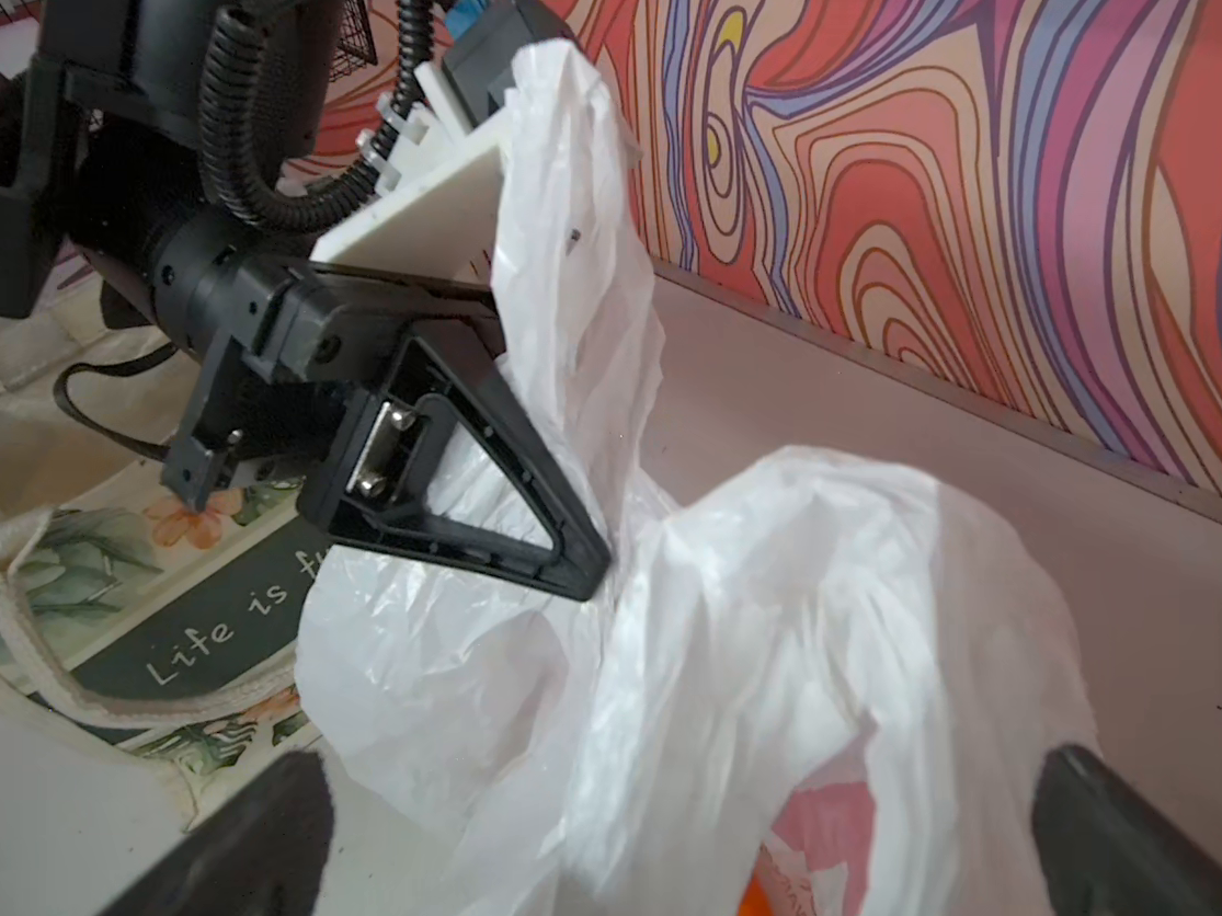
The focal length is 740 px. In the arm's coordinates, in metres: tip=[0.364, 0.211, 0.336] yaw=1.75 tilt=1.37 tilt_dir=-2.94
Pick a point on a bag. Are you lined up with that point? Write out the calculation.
Bag: pixel (105, 609)
Spot straight below the gripper: below the picture
Offset right in the picture ~ -0.309 m
Offset up in the picture ~ 0.176 m
Picture right, in the arm's axes = (cos(yaw), sin(yaw)) = (cos(1.75), sin(1.75)) = (-0.178, 0.984)
Picture up, in the arm's axes = (-sin(yaw), cos(yaw)) = (-0.984, -0.178)
Move = offset right * picture right + offset up * picture up = -0.309 * (-0.178, 0.984) + 0.176 * (-0.984, -0.178) = (-0.118, -0.335) m
Goal = tip + move = (0.364, 0.211) + (-0.118, -0.335) = (0.246, -0.124) m
Length of the move = sqrt((-0.118)**2 + (-0.335)**2) = 0.355 m
Lined up (within 0.02 m)? 0.355 >= 0.02, so no
